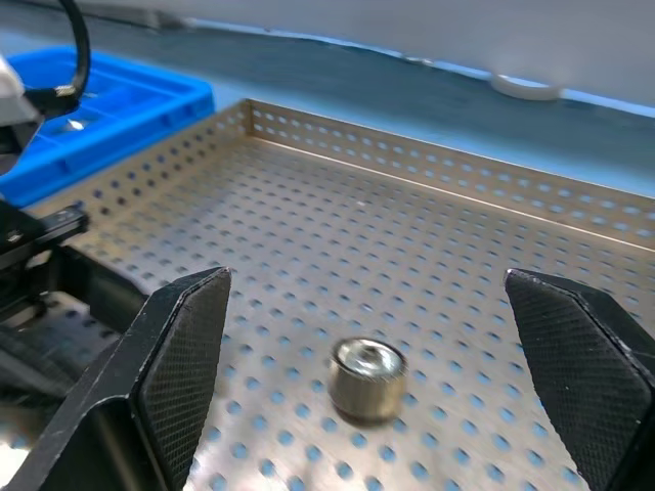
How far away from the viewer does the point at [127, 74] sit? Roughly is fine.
Roughly 16 in from the viewpoint.
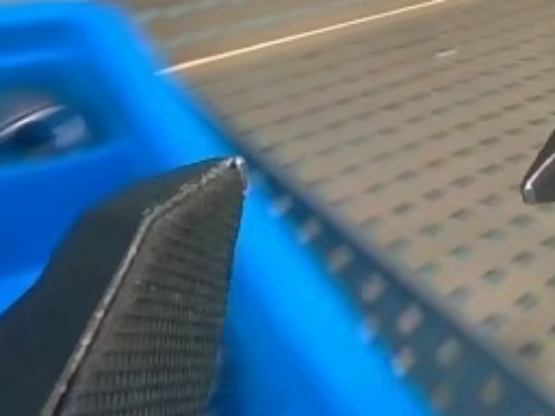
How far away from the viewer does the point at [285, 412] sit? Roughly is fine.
Roughly 7 in from the viewpoint.
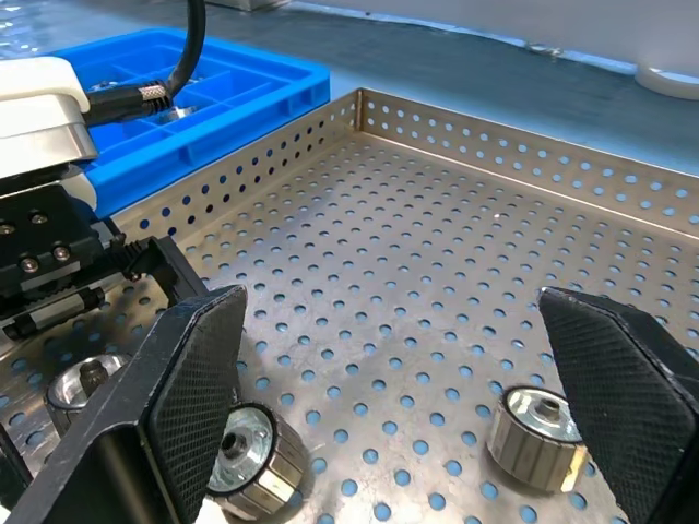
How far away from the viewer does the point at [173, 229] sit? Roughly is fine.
Roughly 11 in from the viewpoint.
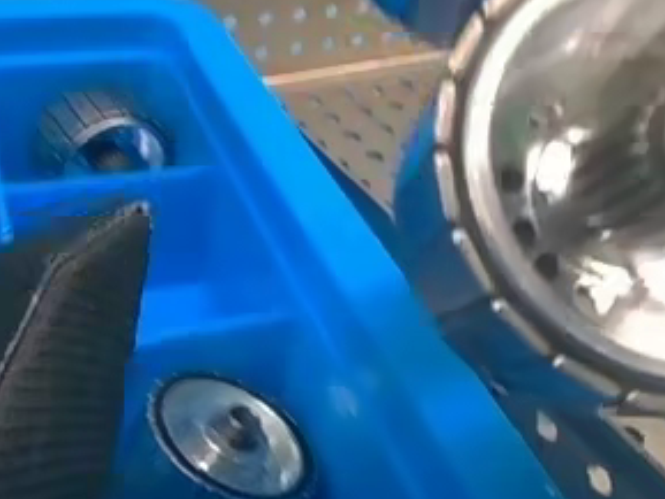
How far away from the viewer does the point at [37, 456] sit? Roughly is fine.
Roughly 3 in from the viewpoint.
